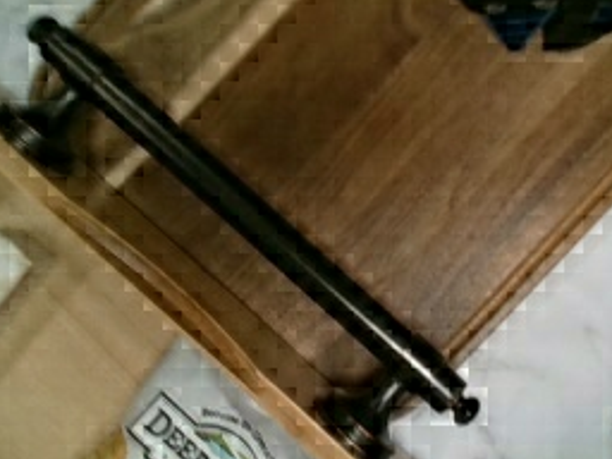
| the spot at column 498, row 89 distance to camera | 42.1 cm |
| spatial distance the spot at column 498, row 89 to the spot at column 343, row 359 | 18.2 cm |
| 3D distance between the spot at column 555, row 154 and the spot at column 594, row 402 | 15.0 cm |
